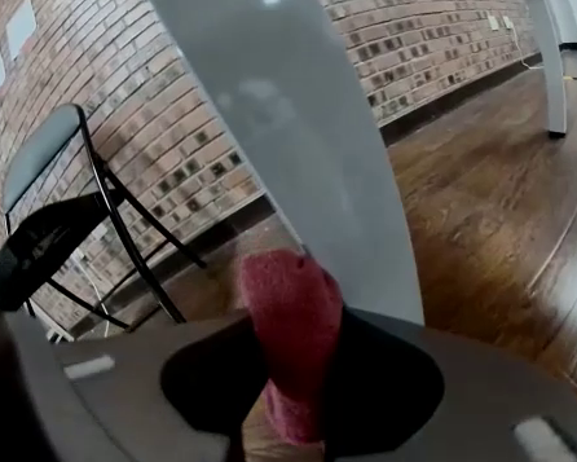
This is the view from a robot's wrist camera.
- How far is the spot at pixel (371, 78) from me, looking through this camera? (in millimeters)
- Estimated at 573 mm.
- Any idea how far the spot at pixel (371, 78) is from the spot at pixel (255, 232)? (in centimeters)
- I get 74.2 cm.
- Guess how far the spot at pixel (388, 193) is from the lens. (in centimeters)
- 8.4 cm or so.
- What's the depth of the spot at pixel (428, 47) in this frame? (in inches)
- 20.1 in, roughly.
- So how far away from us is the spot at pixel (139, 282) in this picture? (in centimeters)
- Its depth is about 81.6 cm.
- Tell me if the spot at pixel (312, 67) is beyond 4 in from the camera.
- no
